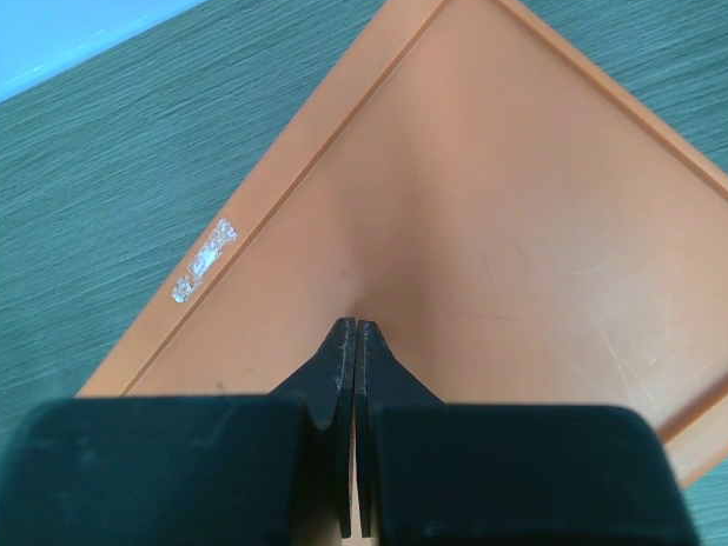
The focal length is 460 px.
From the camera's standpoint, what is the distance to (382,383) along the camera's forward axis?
9.2cm

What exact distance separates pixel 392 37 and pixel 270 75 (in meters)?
0.153

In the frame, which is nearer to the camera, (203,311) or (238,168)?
(203,311)

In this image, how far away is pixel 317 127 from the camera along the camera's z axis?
0.169 meters

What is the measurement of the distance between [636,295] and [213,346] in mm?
153

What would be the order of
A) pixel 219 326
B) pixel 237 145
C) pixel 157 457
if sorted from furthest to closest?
1. pixel 237 145
2. pixel 219 326
3. pixel 157 457

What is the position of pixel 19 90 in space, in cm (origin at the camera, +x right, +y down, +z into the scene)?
(-24.5, -13.0, 32.6)

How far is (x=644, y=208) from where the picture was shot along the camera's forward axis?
14.2 centimetres

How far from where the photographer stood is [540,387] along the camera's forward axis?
0.152 m

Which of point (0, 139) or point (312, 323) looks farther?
point (0, 139)

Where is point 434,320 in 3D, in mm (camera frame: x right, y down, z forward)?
(24, 16, 160)

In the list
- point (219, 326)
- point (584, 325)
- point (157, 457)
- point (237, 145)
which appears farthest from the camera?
point (237, 145)

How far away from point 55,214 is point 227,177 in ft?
0.456

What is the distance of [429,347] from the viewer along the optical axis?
0.526 ft

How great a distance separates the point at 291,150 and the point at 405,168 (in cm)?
4.4

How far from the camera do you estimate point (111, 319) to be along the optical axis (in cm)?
33.0

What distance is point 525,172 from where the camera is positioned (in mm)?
150

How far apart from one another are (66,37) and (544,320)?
1.141ft

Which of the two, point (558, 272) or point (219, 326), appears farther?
point (219, 326)

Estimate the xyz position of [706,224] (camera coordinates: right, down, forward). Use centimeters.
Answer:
(10.4, -1.5, 13.8)

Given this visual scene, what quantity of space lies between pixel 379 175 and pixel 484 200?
0.037m

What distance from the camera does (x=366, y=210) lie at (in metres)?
0.164

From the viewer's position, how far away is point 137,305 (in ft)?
1.064
